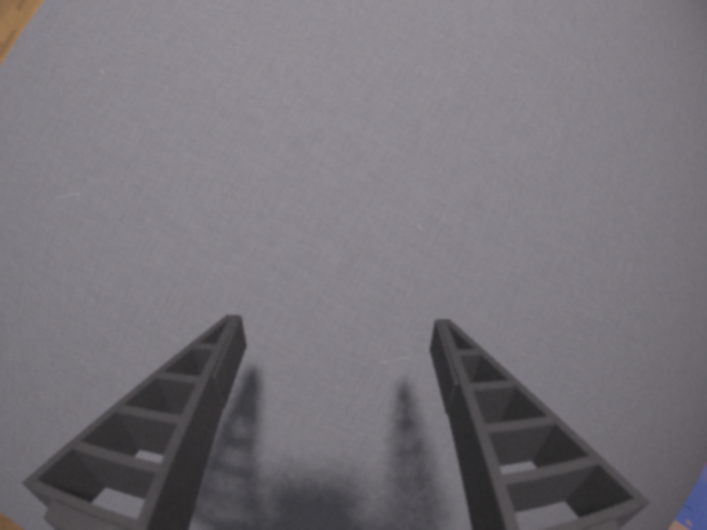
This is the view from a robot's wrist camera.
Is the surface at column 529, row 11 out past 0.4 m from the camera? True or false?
False
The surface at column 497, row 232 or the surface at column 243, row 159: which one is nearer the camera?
The surface at column 243, row 159
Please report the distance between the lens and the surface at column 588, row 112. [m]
About 0.200 m
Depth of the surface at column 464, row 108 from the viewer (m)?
About 0.179 m
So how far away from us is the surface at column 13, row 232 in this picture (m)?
About 0.132 m
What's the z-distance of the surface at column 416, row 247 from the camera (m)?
About 0.177 m
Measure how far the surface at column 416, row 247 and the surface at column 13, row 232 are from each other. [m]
About 0.221 m
